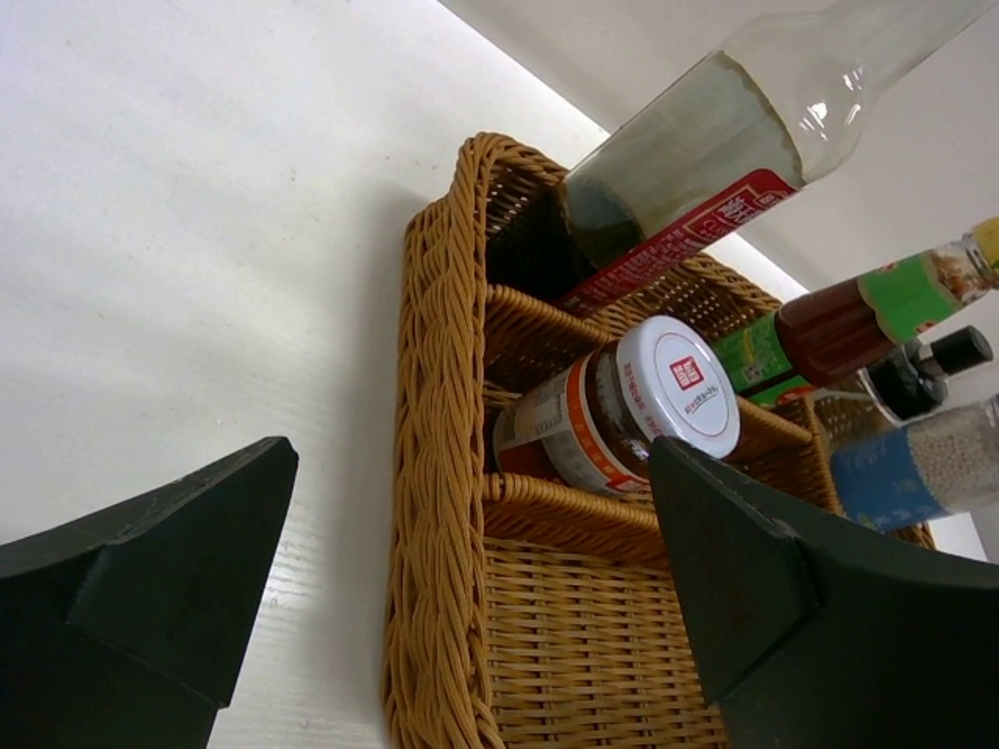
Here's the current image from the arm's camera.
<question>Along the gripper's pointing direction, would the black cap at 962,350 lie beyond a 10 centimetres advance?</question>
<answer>Yep.</answer>
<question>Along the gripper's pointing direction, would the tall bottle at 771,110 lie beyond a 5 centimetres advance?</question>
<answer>Yep.</answer>
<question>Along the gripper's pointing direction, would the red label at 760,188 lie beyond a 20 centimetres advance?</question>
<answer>Nope.</answer>
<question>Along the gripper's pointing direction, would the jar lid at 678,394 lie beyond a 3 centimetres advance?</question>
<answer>Yep.</answer>
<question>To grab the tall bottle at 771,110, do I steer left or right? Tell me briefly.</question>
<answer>To grasp the tall bottle at 771,110, the jaws have to slide right.</answer>
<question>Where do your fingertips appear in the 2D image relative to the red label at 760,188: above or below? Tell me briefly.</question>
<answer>The fingertips appear below the red label at 760,188 in the 2D image.</answer>
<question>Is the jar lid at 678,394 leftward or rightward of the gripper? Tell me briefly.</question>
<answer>In this image, the jar lid at 678,394 sits on the gripper's right.</answer>
